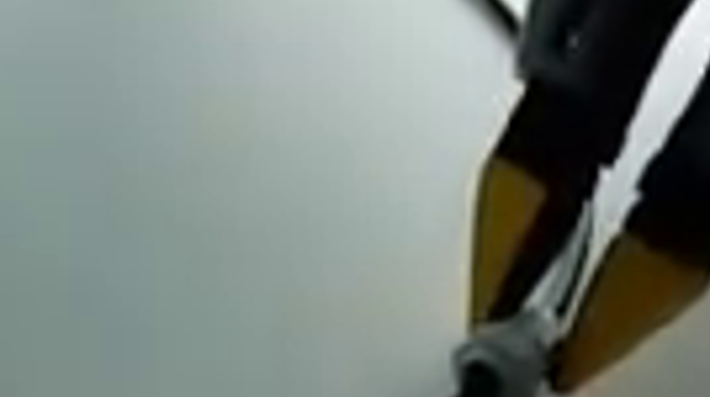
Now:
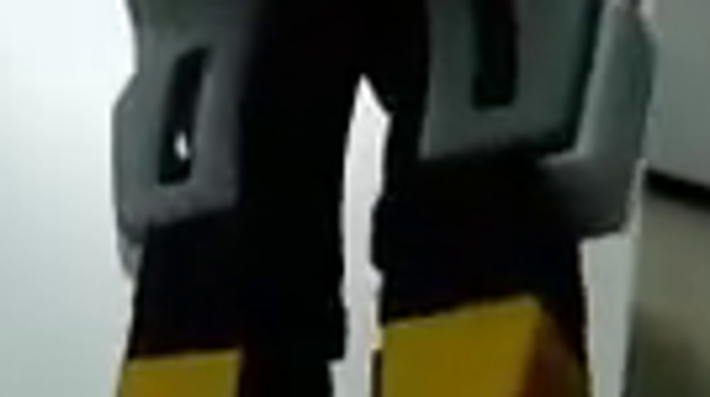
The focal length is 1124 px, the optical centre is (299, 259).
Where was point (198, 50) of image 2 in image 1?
moved
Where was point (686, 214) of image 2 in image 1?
out of view
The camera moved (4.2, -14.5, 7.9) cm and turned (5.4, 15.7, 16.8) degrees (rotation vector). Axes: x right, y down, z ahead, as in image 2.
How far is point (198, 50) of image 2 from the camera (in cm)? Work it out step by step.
Same point in image 1: it moved, so can't triangulate
Estimated depth ≈ 18.7 cm
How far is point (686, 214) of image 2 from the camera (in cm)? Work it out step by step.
Same point in image 1: out of view, so can't triangulate
Estimated depth ≈ 241.3 cm
